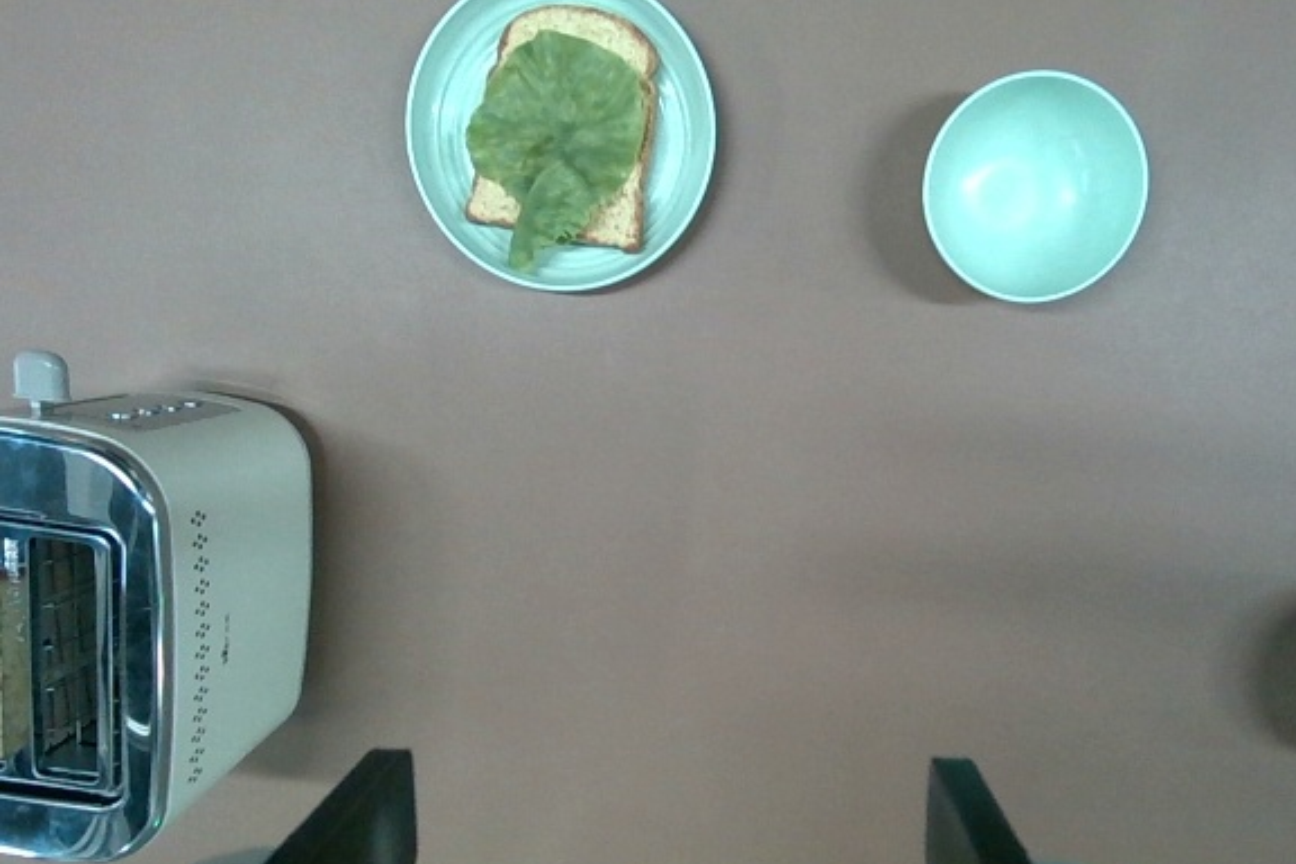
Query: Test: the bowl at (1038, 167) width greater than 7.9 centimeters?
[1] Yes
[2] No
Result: 1
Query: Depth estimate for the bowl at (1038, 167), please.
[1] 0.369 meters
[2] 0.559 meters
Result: 2
